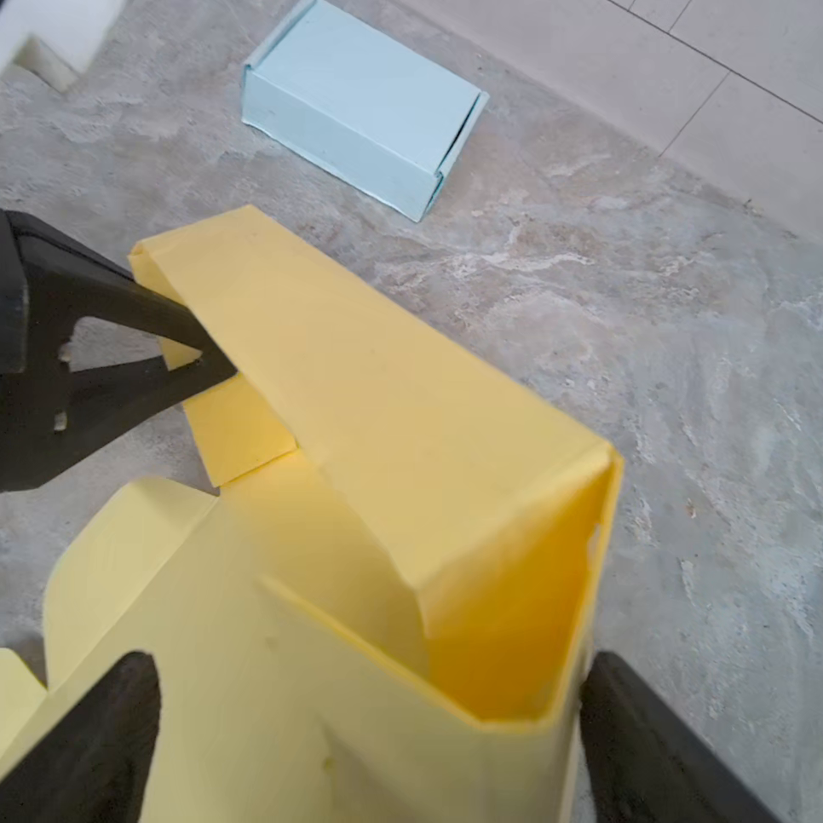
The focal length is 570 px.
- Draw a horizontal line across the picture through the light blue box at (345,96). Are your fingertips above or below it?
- below
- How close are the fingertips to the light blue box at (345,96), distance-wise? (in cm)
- 37.7cm
